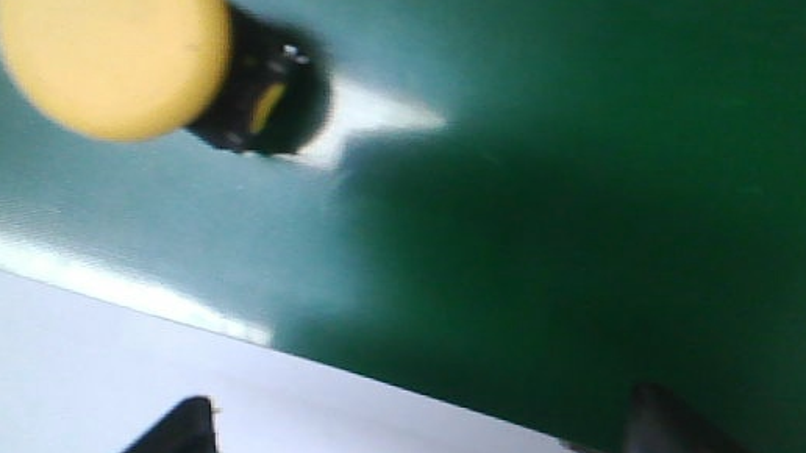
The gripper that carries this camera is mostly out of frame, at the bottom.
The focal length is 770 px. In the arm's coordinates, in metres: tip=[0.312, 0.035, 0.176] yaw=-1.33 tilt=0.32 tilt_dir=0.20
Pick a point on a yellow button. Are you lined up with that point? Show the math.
Yellow button: pixel (108, 7)
Going straight down, the gripper lands at: (430, 343)
Offset right in the picture ≈ -0.057 m
Offset up in the picture ≈ 0.075 m
Picture right, in the arm's axes = (cos(yaw), sin(yaw)) = (cos(-1.33), sin(-1.33)) = (0.238, -0.971)
Picture up, in the arm's axes = (-sin(yaw), cos(yaw)) = (0.971, 0.238)
Move = offset right × picture right + offset up × picture up = -0.057 × (0.238, -0.971) + 0.075 × (0.971, 0.238) = (0.059, 0.073) m
New position = tip + move = (0.312, 0.035) + (0.059, 0.073) = (0.371, 0.108) m
Distance to move = √(0.059² + 0.073²) = 0.094 m
Lined up (within 0.02 m)? 0.094 ≥ 0.02, so no
